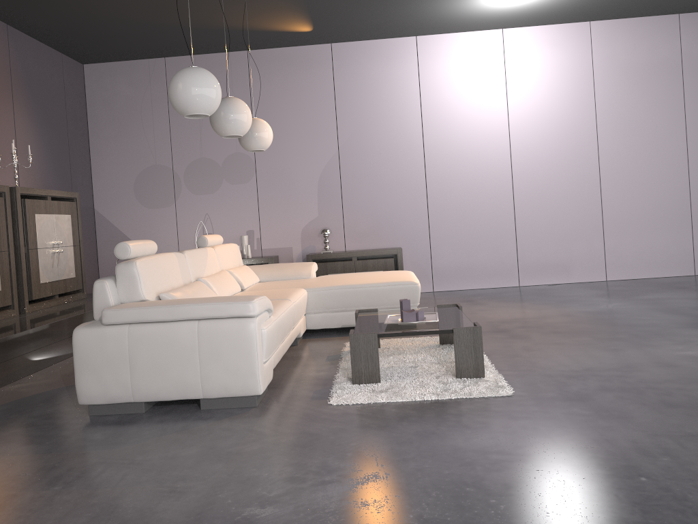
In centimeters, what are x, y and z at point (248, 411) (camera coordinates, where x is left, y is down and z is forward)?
(49, 86, 291)

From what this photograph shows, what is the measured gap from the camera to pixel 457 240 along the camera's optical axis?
278 inches

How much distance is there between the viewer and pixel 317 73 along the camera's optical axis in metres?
7.12

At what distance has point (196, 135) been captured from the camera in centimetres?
721

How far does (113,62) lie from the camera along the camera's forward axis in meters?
7.25

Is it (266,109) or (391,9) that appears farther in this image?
(266,109)

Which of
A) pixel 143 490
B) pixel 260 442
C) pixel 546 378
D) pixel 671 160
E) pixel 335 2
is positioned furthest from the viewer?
pixel 671 160

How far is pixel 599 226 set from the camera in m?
6.99

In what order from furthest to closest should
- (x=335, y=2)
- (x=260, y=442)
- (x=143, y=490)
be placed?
(x=335, y=2) > (x=260, y=442) > (x=143, y=490)

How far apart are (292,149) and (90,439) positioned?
489 cm

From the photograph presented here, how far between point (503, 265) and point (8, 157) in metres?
5.30

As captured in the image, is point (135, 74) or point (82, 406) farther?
point (135, 74)

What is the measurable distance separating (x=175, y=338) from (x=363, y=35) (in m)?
4.93

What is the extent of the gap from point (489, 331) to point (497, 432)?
2.11 m

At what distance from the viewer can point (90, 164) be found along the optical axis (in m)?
7.30

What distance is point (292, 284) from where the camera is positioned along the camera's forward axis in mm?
4874

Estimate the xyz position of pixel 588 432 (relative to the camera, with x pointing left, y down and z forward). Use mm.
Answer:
(-927, 773, 2336)

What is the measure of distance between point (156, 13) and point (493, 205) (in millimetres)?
4150

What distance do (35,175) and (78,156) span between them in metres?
0.96

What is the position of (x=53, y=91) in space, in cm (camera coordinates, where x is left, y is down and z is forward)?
(321, -153, 655)

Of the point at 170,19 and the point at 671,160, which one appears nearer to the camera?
the point at 170,19

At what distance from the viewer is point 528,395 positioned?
286cm

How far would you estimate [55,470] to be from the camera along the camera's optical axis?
7.62 feet
